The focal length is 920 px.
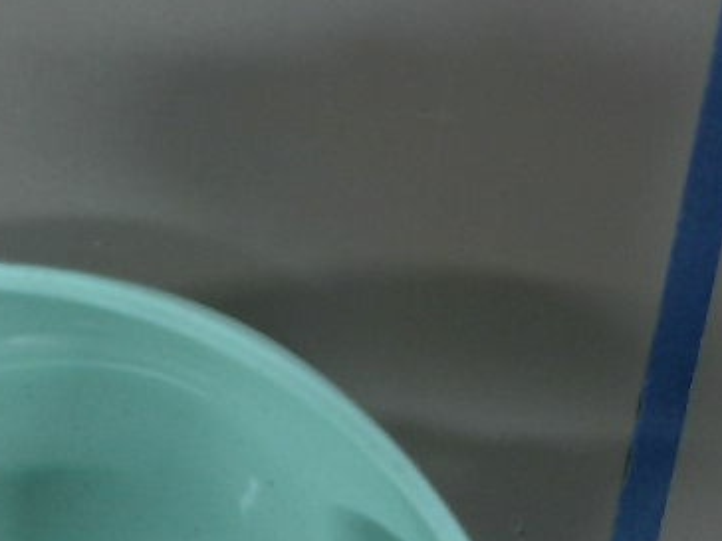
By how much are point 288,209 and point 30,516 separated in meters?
0.079

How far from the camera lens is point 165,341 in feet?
0.571

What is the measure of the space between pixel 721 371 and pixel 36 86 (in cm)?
14.6

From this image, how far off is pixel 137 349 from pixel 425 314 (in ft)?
0.185

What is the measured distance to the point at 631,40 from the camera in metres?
0.177

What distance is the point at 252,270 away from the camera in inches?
7.12

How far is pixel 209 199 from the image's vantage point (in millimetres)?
179

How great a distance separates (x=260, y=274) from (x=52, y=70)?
5.6cm

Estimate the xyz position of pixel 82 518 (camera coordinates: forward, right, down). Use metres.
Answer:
(0.180, -0.055, 0.049)

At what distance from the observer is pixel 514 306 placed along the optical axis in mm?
183

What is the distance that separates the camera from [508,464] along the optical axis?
0.617ft

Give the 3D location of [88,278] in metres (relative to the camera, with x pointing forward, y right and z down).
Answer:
(0.178, -0.053, 0.002)

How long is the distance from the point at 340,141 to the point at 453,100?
2.3cm

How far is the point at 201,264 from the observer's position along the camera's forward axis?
0.592ft

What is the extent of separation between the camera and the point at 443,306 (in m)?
0.183

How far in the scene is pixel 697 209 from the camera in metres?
0.182

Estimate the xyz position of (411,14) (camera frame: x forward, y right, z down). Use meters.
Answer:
(0.175, 0.010, -0.049)

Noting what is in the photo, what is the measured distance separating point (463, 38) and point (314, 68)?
29 mm
